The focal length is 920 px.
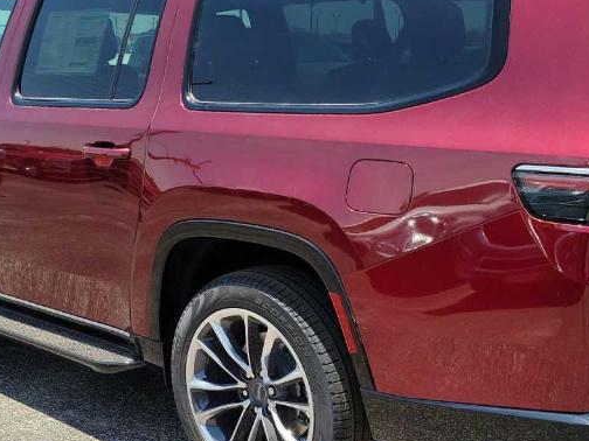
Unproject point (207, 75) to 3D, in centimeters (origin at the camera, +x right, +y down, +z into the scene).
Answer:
(-31, -52, 331)

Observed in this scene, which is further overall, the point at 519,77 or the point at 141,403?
the point at 141,403

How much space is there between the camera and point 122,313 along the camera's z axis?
141 inches

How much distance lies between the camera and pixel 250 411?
3.24 meters

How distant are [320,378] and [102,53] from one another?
1.67 meters

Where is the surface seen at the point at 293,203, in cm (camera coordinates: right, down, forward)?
(0, -5, 287)

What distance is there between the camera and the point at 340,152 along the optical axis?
2.79 meters

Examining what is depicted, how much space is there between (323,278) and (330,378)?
0.32m

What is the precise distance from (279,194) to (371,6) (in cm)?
65

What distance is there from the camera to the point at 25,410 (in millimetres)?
4137

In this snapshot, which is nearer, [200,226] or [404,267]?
[404,267]

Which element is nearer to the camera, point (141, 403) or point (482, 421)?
point (482, 421)

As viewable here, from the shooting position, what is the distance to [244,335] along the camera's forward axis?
324cm

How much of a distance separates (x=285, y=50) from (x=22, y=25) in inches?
62.0

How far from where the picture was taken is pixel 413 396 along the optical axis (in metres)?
2.72

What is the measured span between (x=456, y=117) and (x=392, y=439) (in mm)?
1003

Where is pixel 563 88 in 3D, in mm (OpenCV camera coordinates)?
(710, -350, 2412)

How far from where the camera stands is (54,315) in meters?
3.94

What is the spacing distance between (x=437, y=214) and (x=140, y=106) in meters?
1.39

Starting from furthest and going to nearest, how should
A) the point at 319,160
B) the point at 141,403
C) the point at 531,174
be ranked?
the point at 141,403
the point at 319,160
the point at 531,174

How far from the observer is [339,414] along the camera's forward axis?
2897 mm

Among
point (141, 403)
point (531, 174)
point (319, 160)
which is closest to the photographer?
point (531, 174)

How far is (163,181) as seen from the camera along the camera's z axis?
3.29m
